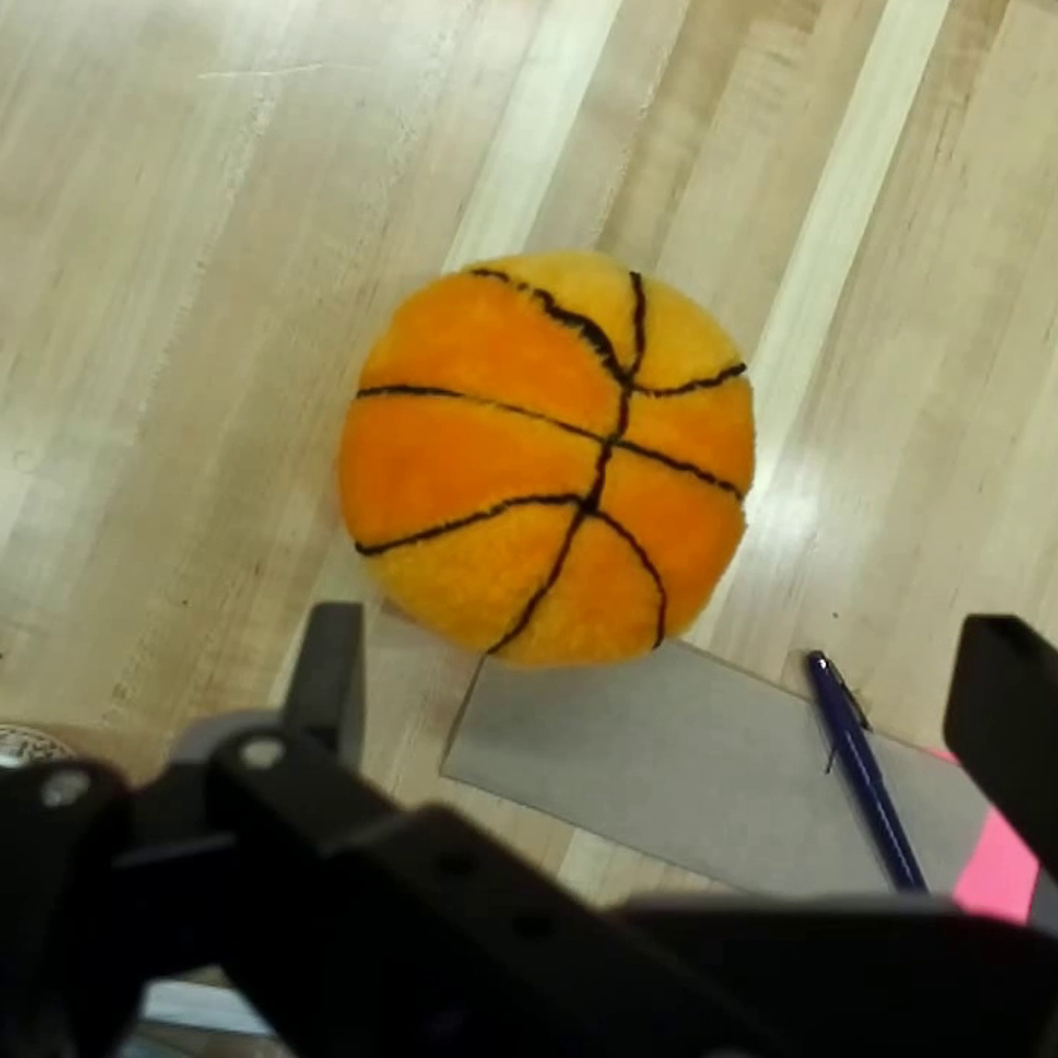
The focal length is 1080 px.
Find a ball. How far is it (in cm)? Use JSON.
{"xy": [545, 438], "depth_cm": 30.9}
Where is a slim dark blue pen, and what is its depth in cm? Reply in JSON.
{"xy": [853, 754], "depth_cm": 43.1}
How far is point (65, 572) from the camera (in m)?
0.38
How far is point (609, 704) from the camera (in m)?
0.42
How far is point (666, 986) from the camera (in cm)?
7.4
